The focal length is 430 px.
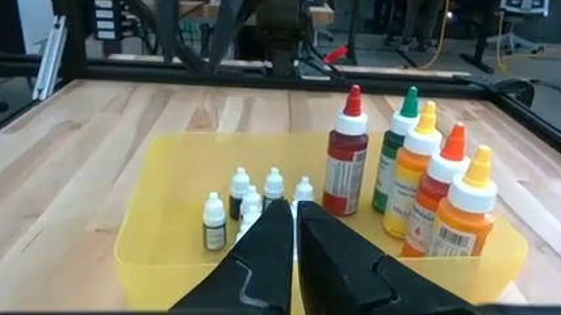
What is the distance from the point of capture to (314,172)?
1.372 ft

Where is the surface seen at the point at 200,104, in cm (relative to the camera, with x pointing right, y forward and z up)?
(-12.5, 65.7, 8.3)

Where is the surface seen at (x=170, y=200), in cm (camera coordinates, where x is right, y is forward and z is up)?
(-10.6, 40.5, -4.1)

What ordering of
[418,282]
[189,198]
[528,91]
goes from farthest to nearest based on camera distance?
1. [528,91]
2. [189,198]
3. [418,282]

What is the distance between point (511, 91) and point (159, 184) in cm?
63.8

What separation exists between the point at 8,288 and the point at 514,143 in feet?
1.987

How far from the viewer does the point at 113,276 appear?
0.314 meters

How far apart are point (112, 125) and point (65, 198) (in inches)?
7.38

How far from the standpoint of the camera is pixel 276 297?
2.42 inches

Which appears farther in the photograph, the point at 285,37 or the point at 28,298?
the point at 285,37

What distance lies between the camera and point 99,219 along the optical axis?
37.4cm

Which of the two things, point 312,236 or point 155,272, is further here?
point 155,272

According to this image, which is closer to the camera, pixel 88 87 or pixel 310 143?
pixel 310 143

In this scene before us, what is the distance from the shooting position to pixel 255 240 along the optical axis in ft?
0.269

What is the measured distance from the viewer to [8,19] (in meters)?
2.657

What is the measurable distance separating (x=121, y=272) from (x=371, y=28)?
189.90 inches

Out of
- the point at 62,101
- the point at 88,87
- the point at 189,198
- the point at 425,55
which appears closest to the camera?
the point at 189,198

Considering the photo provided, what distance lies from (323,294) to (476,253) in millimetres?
229

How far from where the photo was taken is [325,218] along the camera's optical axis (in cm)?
9.4

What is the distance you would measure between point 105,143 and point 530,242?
1.519 feet

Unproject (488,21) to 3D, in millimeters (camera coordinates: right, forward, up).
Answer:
(2120, 4441, 1394)

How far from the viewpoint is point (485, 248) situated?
28.2cm

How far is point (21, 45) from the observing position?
2739mm
